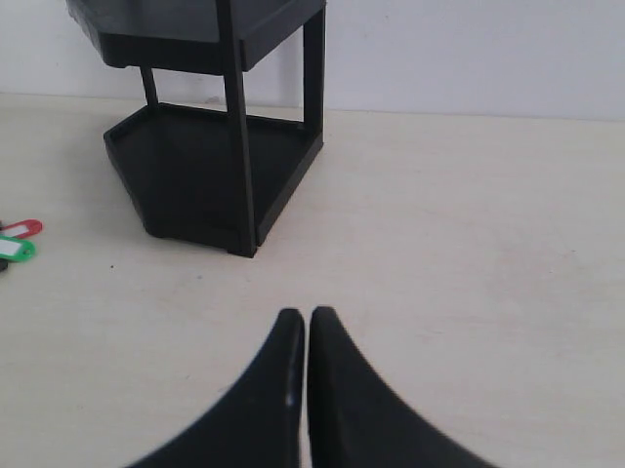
> Say whether the spot at pixel x=616, y=288 is located less than 20 cm from the camera that shot this.
Nope
> How far does the spot at pixel x=55, y=249 lie from the point of view of this shot?
About 42.5 cm
> Compute the depth of the spot at pixel x=517, y=240 in camera coordinates.
About 43.1 cm
> How far away does the spot at pixel x=123, y=177 sit from the point where this was shot?
About 48.7 cm
> Is the spot at pixel x=229, y=171 nearer the camera than the spot at pixel x=251, y=87 is?
Yep
> From the spot at pixel x=517, y=240, how far is the spot at pixel x=616, y=288?
About 8.3 cm
